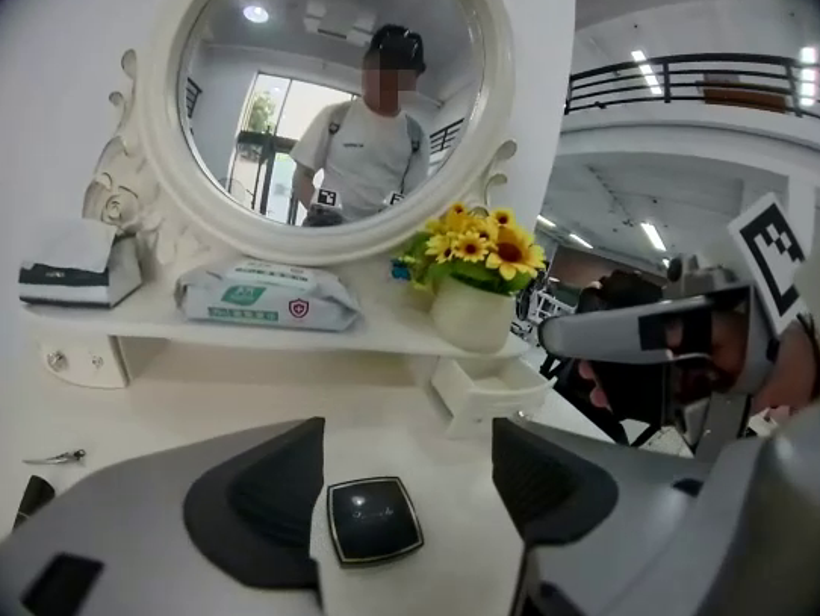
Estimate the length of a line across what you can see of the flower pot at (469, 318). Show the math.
Actual size ≈ 7.6 cm
Edges: (462, 348), (478, 289)
Size in the image = √((478 - 462)² + (348 - 289)²) = 61 px
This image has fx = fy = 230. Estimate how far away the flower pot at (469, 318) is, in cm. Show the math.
Depth = focal length × actual size / size in the image = 230 × 7.6 / 61 = 28.7 cm
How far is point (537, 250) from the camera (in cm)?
24.8
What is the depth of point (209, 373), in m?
0.228
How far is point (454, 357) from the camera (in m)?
0.287
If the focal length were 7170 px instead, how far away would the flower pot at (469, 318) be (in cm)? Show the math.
Depth = focal length × actual size / size in the image = 7170 × 7.6 / 61 = 893.3 cm
